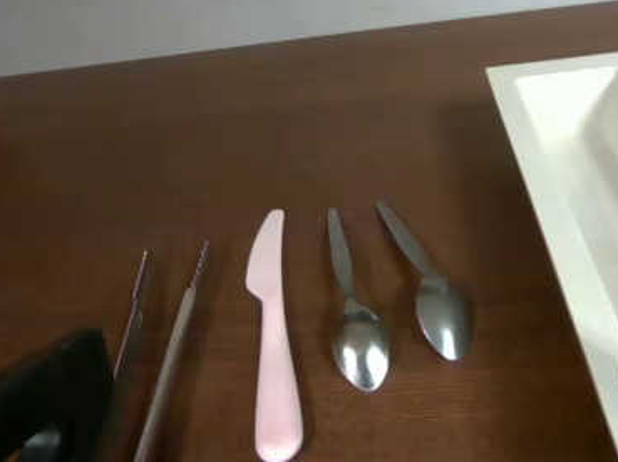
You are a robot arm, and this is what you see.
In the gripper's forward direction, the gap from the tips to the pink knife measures 10.1 centimeters.
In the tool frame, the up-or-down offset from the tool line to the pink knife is 14.5 centimeters down.
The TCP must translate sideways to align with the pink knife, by 4.2 centimeters to the left.
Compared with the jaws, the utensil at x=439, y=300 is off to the right.
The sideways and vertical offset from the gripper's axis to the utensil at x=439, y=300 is 3.6 centimeters to the right and 11.7 centimeters down.
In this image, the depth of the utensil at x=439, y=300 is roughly 28.3 centimeters.
